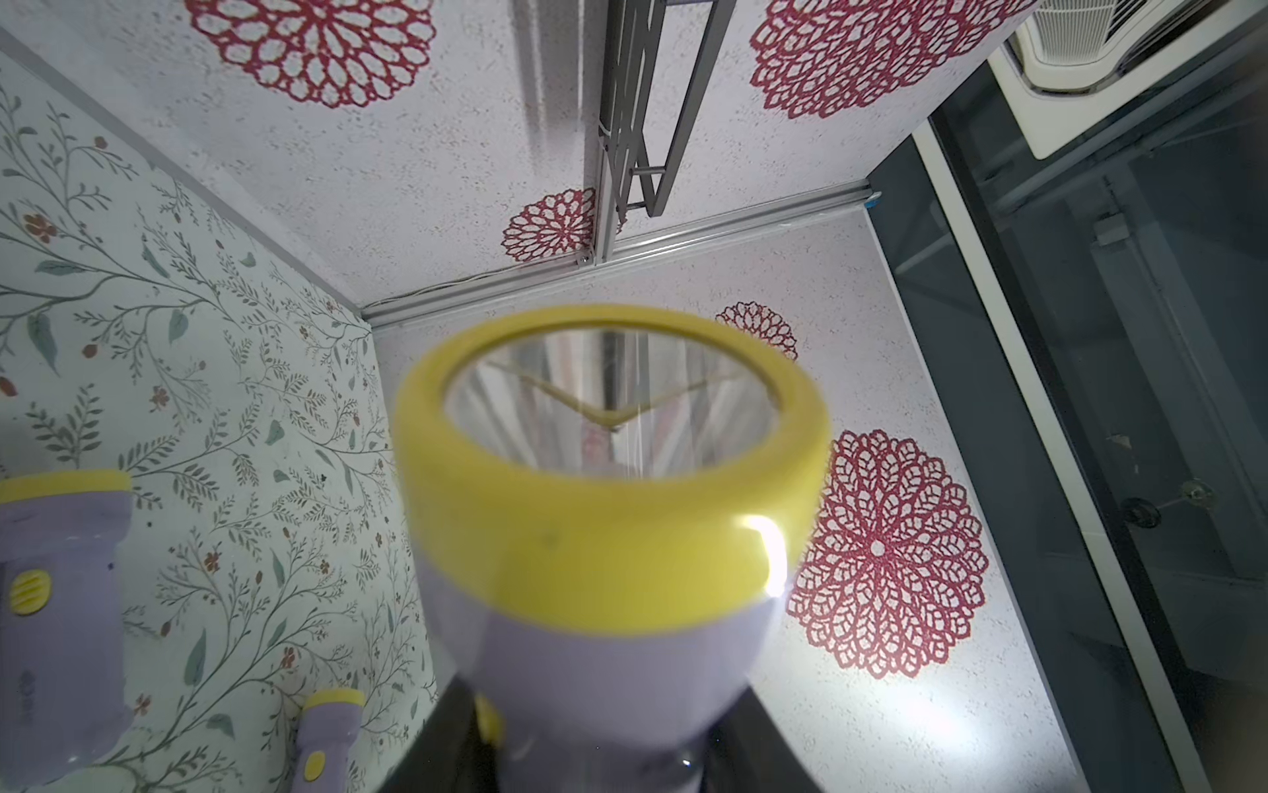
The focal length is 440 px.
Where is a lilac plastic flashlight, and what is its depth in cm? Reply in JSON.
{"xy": [332, 708], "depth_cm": 35.3}
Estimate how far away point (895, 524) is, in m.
0.799
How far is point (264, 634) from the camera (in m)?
0.339
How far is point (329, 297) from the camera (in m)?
0.586
